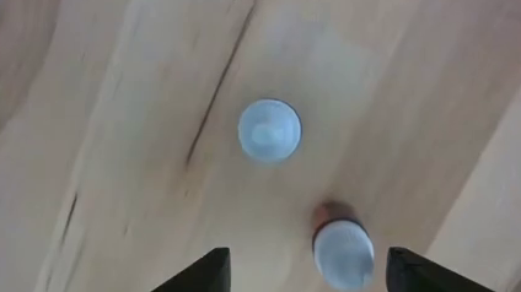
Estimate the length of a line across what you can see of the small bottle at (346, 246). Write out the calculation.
Actual size ≈ 1.7 cm
Edge pixels: (313, 248), (372, 245)
Size in pixels = √((372 - 313)² + (248 - 245)²) = 59 px
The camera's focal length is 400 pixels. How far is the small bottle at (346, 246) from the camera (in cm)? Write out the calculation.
Distance from the camera = focal length · actual size / size in pixels = 400 · 1.7 / 59 = 11.5 cm
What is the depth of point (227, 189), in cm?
14.9
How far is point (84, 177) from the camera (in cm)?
15.0
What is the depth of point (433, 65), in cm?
13.6
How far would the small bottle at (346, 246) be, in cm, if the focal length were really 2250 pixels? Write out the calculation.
Distance from the camera = focal length · actual size / size in pixels = 2250 · 1.7 / 59 = 64.8 cm
